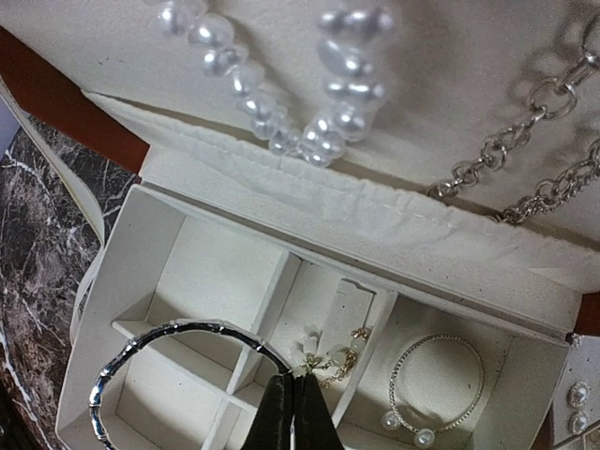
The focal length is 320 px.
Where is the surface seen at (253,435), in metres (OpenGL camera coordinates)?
(-0.009, -0.047, -0.062)

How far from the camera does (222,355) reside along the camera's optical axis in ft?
0.586

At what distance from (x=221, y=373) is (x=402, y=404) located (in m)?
0.103

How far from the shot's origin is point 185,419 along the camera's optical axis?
0.565 feet

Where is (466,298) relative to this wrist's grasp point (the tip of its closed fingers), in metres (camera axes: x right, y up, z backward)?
(0.068, 0.024, -0.017)

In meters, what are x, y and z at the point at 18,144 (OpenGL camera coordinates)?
(-0.344, 0.102, -0.294)

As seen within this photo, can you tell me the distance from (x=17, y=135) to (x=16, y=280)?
0.198m

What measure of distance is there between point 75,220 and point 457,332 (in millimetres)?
299

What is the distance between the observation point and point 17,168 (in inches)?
11.10

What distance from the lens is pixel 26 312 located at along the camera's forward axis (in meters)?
0.229

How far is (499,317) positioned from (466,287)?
2.0 centimetres

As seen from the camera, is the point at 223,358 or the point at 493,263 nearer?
the point at 493,263

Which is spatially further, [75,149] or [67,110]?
[75,149]

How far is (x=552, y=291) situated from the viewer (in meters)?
0.101

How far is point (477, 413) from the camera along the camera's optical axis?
145 millimetres

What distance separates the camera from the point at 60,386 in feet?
0.665

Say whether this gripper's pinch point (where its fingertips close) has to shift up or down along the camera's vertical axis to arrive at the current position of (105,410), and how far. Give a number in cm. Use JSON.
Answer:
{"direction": "down", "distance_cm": 7.8}

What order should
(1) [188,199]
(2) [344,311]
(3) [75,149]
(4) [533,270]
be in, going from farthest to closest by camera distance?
1. (3) [75,149]
2. (2) [344,311]
3. (1) [188,199]
4. (4) [533,270]

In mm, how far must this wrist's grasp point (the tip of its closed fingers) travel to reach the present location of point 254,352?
65

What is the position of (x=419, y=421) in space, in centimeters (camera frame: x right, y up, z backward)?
(7.3, -11.1, -14.9)

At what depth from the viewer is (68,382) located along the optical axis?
0.443 ft

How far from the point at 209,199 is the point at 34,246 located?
23.9 cm

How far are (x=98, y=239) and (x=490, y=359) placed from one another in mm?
288

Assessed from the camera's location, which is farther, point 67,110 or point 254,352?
point 254,352

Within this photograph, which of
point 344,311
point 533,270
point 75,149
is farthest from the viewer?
point 75,149

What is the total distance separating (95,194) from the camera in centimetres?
23.7

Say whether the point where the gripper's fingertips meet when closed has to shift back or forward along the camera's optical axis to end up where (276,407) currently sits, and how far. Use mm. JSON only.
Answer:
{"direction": "back", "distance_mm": 20}
